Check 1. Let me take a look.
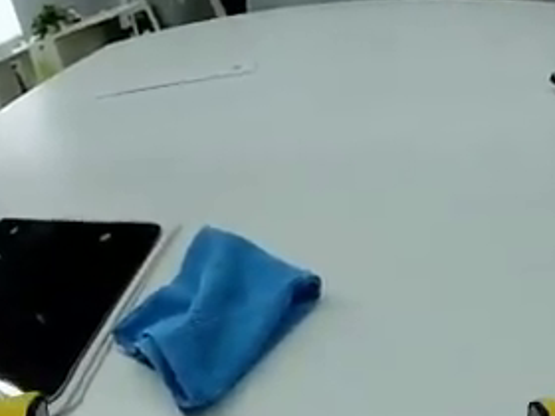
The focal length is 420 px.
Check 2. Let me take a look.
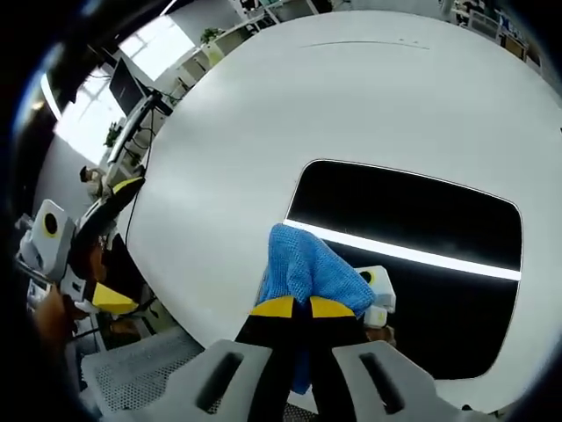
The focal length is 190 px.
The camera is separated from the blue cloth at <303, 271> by 11.3 cm.
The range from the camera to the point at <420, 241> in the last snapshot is 11.3 cm.
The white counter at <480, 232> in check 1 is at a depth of 23.3 cm.
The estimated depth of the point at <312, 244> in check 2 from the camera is 12.6 cm.
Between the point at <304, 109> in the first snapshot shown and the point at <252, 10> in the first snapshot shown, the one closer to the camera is the point at <304, 109> in the first snapshot shown.
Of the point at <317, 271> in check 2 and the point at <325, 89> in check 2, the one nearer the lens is the point at <317, 271> in check 2.
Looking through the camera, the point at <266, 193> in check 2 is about 18.5 cm away.
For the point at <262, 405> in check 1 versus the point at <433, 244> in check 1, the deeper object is the point at <433, 244> in check 1.
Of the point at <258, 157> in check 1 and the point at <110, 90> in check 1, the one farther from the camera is the point at <110, 90> in check 1.
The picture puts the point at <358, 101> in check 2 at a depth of 18.5 cm.
